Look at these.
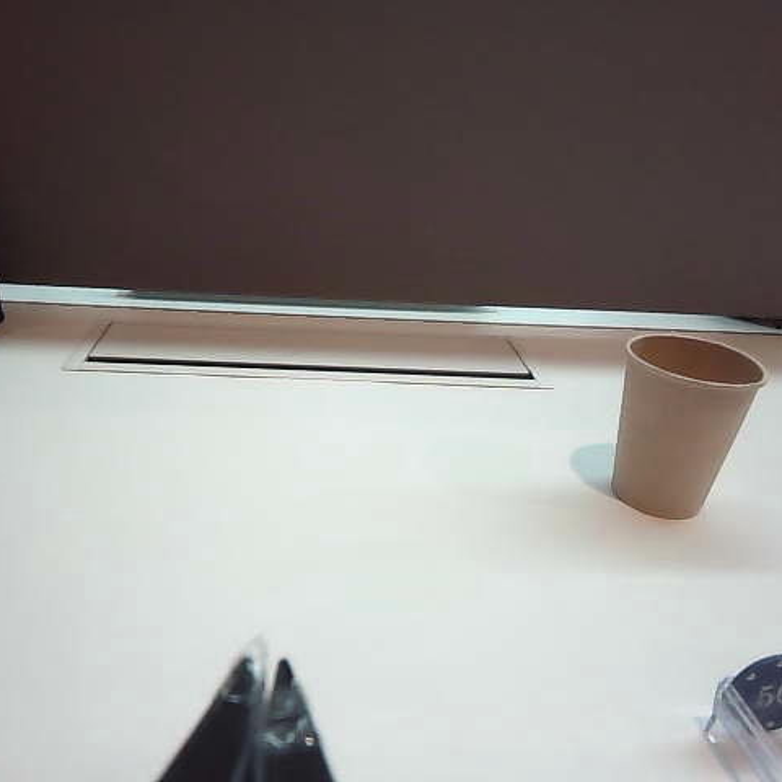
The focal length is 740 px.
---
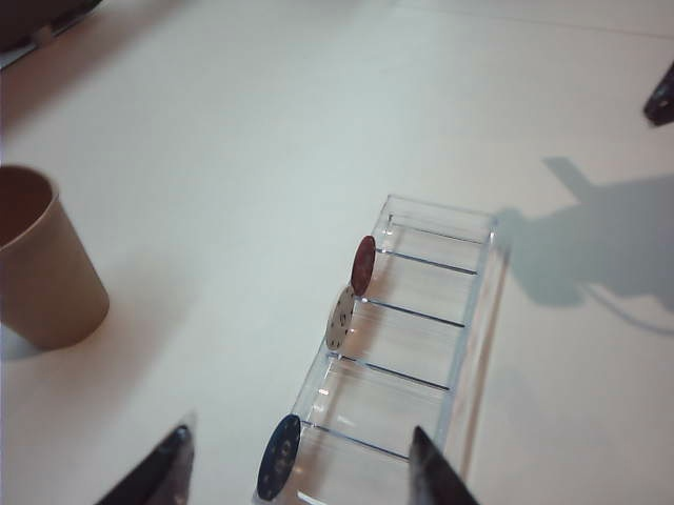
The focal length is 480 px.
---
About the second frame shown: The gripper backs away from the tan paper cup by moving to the right.
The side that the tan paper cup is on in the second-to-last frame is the right.
